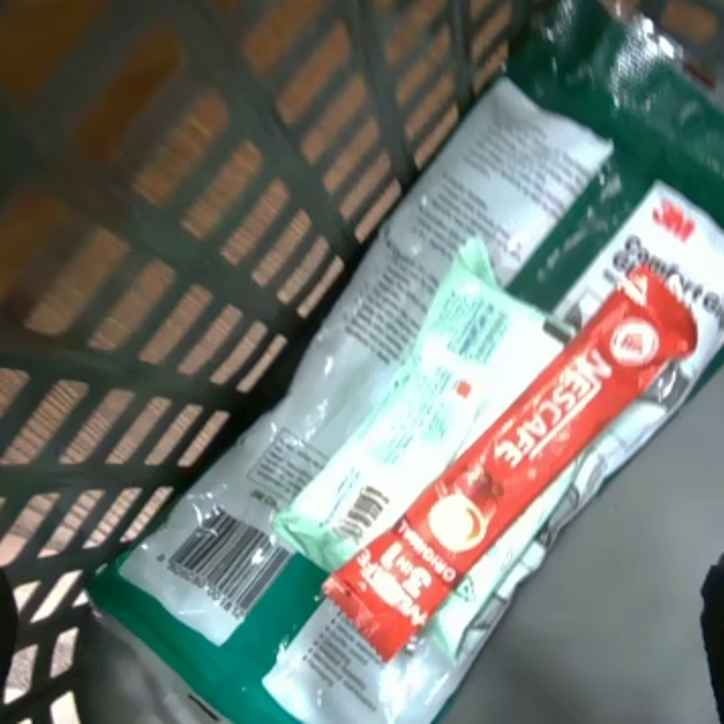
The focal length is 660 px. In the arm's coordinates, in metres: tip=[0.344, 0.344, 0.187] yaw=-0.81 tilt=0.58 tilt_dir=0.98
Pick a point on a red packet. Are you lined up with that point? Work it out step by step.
Red packet: pixel (395, 580)
Going straight down, the gripper lands at: (411, 500)
Error right in the image ~ -0.005 m
Error up in the image ~ -0.026 m
Image right, in the arm's axes = (cos(yaw), sin(yaw)) = (cos(-0.81), sin(-0.81)) = (0.689, -0.724)
Image up, in the arm's axes = (-sin(yaw), cos(yaw)) = (0.724, 0.689)
Move = error right * image right + error up * image up = -0.005 * (0.689, -0.724) + (-0.026) * (0.724, 0.689) = (-0.022, -0.014) m
New position = tip + move = (0.344, 0.344) + (-0.022, -0.014) = (0.322, 0.330) m
Distance to move = sqrt((-0.022)**2 + (-0.014)**2) = 0.026 m
Lined up (within 0.02 m)? 0.026 >= 0.02, so no
